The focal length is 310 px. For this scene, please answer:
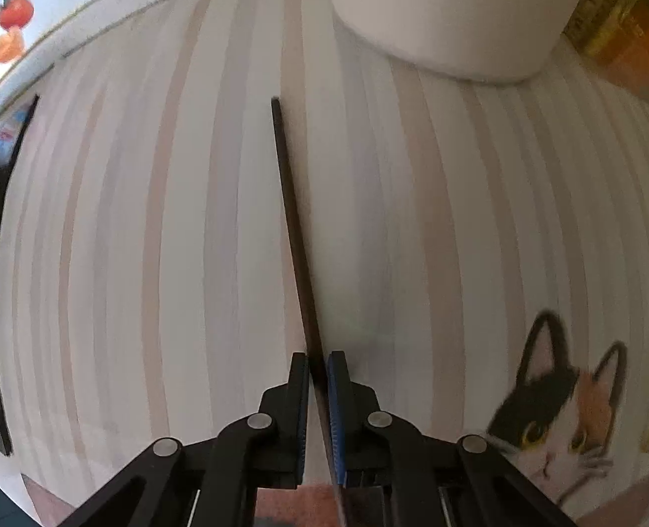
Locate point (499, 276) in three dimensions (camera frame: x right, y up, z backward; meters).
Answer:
(0.066, -0.004, -0.101)

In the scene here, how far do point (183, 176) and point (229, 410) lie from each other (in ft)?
0.34

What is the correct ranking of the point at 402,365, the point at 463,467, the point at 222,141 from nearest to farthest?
the point at 463,467 → the point at 402,365 → the point at 222,141

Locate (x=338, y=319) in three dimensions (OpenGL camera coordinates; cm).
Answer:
(0.5, -1.9, -10.5)

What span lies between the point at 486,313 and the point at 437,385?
0.105ft

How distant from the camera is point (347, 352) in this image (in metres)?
0.10

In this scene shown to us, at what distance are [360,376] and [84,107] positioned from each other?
25.5cm

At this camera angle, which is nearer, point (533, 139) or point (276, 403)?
point (276, 403)

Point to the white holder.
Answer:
(453, 8)

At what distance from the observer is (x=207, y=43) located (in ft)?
0.48

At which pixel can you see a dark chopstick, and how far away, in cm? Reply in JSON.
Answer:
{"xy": [296, 252], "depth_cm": 11.2}

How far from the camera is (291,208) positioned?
0.12 m

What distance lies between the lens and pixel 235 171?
0.399ft

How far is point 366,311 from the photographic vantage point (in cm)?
10.5

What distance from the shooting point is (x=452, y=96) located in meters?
0.12

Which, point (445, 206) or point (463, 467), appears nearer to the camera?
point (463, 467)

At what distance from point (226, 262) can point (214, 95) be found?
3.57 inches

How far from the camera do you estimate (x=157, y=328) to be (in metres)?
0.11

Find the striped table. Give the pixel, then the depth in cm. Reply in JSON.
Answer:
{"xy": [139, 242], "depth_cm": 12.1}

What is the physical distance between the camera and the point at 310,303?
0.353 ft
